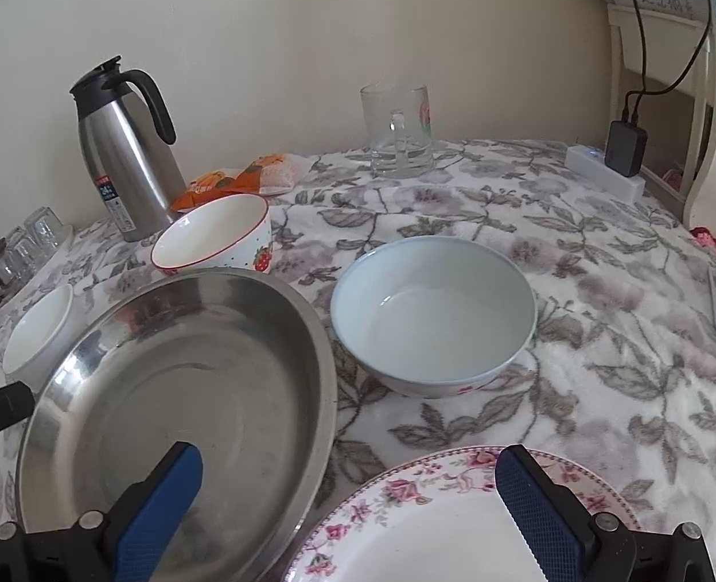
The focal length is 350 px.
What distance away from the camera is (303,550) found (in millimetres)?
123

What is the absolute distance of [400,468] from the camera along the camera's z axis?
14.7 centimetres

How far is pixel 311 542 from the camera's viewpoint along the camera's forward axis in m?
0.13

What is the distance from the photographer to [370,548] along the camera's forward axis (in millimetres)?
137

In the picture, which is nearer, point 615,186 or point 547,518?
point 547,518

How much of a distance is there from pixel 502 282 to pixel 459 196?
190 millimetres

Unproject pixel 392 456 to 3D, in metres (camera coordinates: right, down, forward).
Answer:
(0.020, 0.091, 0.180)

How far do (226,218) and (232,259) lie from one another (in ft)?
0.33

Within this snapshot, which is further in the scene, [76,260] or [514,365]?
[76,260]

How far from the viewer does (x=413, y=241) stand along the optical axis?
0.23m

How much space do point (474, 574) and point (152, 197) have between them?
54.3 centimetres

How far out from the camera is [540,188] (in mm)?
377

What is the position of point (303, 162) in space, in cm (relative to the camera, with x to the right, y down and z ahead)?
(-7.3, -18.2, 46.8)

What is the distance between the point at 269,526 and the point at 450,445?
0.11 meters

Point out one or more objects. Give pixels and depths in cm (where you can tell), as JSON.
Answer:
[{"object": "glass mug", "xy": [400, 132]}, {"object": "power strip", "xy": [606, 172], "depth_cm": 35.8}, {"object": "square white bowl", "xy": [38, 333]}, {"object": "large steel plate", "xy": [179, 396], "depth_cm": 20.0}, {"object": "pale blue bowl", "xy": [434, 315], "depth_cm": 22.3}, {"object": "floral-rimmed plate", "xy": [425, 569], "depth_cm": 12.8}]

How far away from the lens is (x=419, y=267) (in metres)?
0.23

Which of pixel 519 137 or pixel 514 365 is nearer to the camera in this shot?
pixel 514 365

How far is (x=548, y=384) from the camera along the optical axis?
0.638 feet
